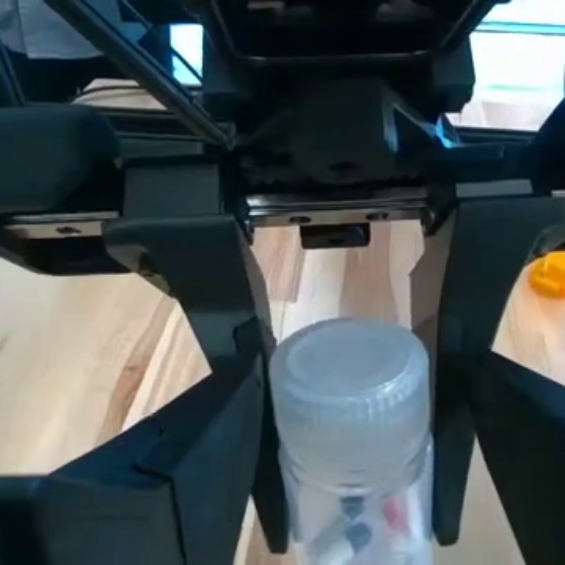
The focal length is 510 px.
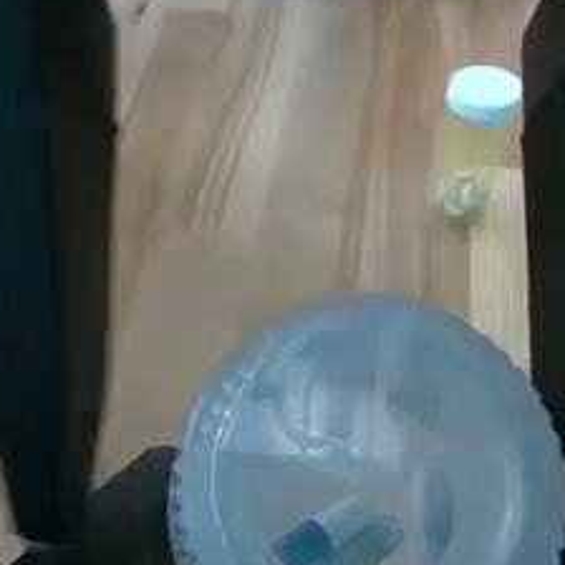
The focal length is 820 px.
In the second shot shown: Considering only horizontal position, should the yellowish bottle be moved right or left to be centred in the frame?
Left.
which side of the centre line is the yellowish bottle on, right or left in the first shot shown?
Right.
